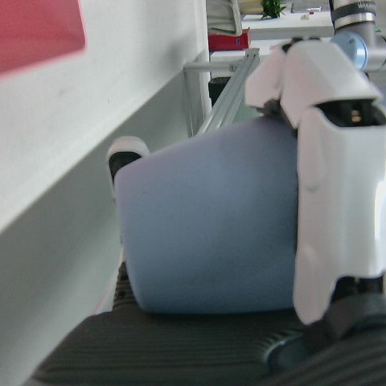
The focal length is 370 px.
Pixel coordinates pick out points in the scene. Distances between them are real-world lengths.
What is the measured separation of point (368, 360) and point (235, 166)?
0.056m

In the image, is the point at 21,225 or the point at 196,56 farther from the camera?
the point at 196,56

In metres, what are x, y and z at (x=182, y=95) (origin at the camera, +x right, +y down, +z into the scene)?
(-0.030, -0.270, 1.035)

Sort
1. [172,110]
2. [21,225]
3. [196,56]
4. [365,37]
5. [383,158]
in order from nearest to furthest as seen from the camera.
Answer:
[383,158], [21,225], [365,37], [172,110], [196,56]

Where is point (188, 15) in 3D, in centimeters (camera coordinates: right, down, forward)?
(-1.2, -51.0, 107.1)

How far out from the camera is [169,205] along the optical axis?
0.330 ft

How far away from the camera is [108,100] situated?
62.8 cm

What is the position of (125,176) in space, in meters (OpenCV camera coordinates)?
(-0.020, -0.005, 0.110)

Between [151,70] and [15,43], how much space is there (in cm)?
45.8

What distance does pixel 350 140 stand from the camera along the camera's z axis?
0.250ft

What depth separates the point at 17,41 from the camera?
37.7 cm

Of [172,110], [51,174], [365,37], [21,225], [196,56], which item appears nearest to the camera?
[21,225]

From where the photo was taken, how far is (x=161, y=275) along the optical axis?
0.100 m

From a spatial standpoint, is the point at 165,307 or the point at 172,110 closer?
the point at 165,307

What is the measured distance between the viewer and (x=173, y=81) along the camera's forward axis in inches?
37.82

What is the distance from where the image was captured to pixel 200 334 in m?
0.085

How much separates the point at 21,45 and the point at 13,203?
6.64 inches

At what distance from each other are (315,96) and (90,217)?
53.8cm

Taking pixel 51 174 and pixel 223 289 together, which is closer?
pixel 223 289

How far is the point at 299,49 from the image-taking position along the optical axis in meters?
0.098

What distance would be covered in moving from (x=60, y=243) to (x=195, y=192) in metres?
0.457

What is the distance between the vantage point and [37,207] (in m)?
0.465

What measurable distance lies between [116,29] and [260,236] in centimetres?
64.2
